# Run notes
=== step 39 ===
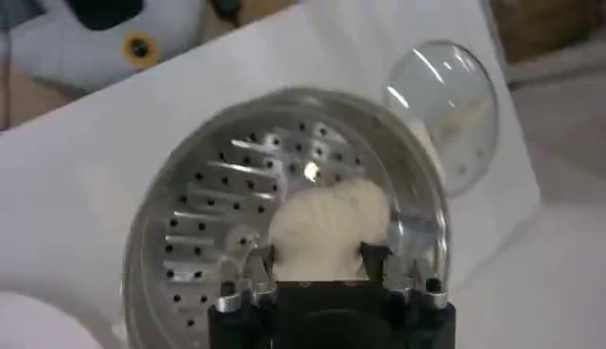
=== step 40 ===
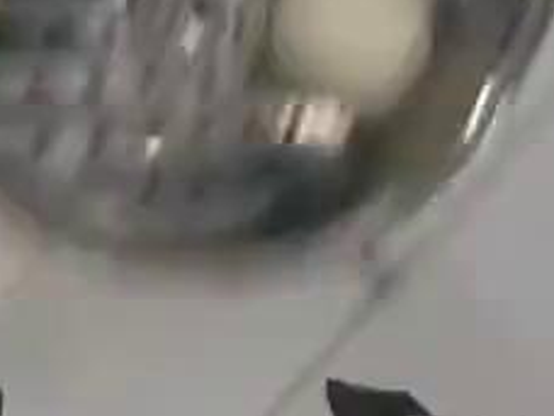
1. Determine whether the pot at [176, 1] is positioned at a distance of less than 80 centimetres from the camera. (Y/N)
Y
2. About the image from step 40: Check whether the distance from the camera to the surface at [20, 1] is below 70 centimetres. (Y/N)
Y
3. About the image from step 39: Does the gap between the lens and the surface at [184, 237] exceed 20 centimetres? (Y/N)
Y
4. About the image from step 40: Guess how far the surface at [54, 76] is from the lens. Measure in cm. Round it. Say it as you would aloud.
thirty-one centimetres
